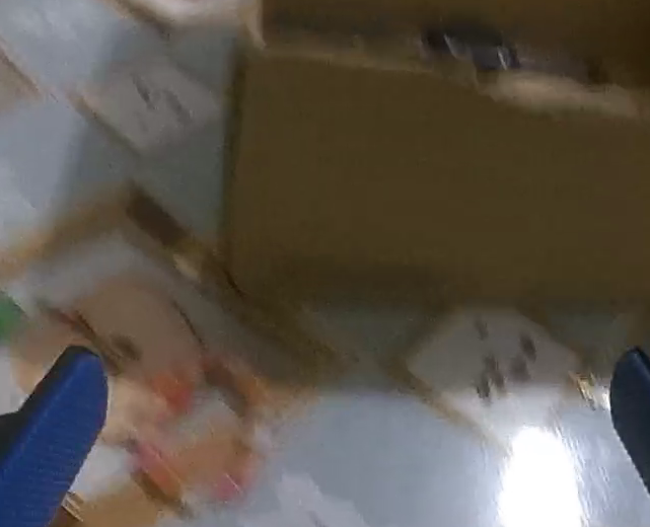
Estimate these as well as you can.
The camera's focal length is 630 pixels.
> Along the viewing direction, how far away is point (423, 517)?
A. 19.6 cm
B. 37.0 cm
A.
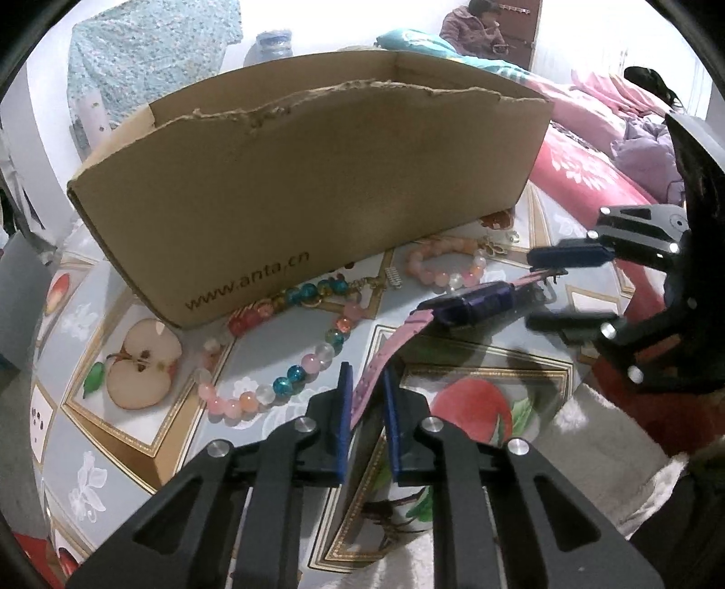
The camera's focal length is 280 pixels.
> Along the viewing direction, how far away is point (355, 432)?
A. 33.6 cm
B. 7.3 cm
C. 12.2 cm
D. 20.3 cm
C.
